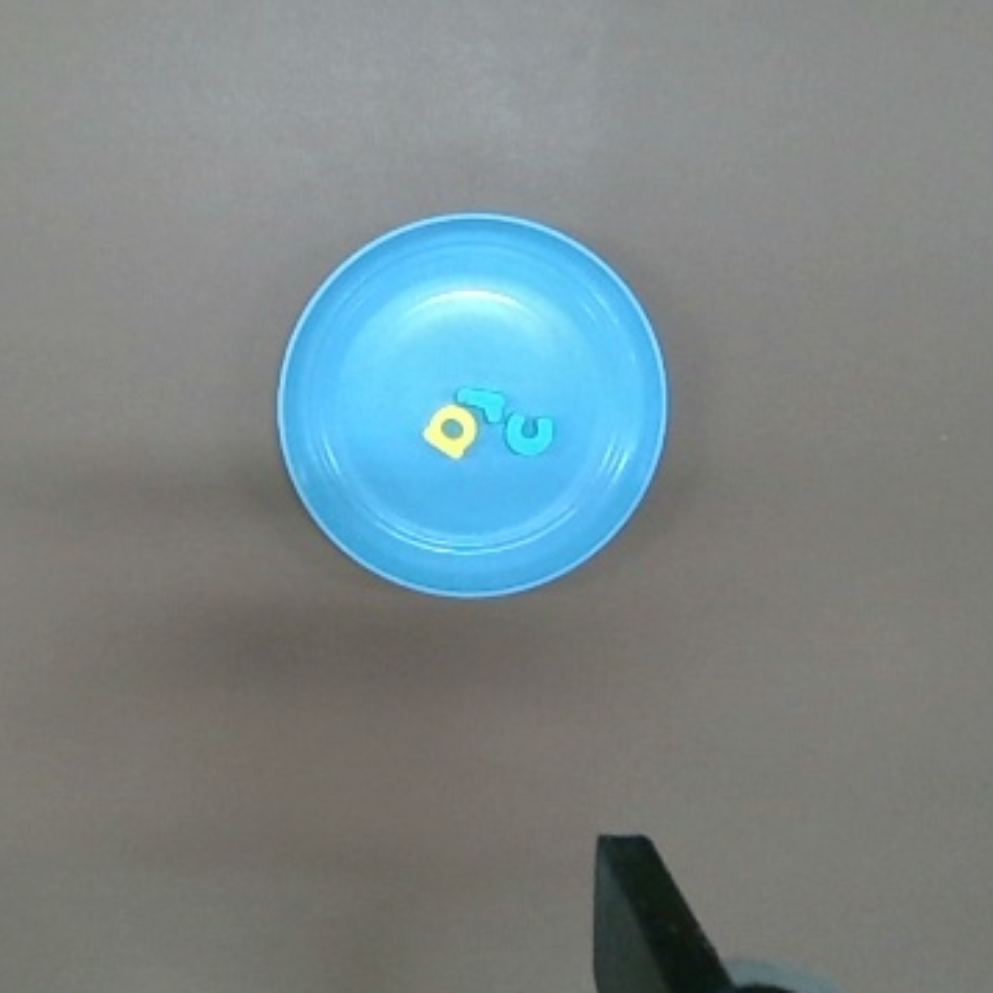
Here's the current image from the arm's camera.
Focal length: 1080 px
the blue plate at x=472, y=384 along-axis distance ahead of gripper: 16.0 inches.
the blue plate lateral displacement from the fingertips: 2.9 inches right.
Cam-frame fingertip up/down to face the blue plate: Up.
